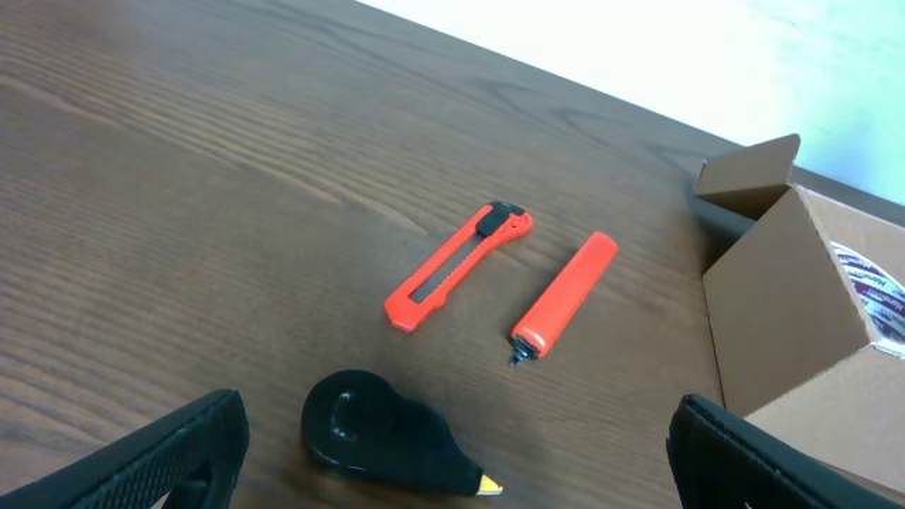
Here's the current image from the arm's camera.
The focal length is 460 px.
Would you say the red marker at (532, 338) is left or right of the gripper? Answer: Right.
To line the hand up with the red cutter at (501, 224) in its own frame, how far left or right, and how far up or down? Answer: 0.032 m to the right, 0.051 m down.
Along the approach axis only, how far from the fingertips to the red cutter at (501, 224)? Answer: Around 0.231 m.
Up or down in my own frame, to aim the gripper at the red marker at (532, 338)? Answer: Down.
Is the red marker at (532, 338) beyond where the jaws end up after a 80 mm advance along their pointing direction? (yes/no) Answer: Yes.
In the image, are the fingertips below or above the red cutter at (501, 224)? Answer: Below.
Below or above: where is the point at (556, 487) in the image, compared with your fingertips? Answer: Below.
